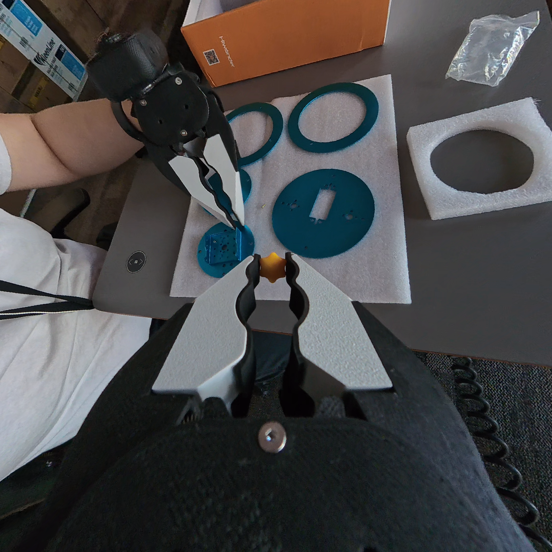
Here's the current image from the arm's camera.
The spot at pixel 335,110 appears at a camera distance of 31.9 centimetres.
The scene depth at the spot at pixel 372,338 is 7.8 centimetres.
The 3D distance between the spot at pixel 189,131 and the spot at pixel 335,110 comes to 20.5 centimetres.
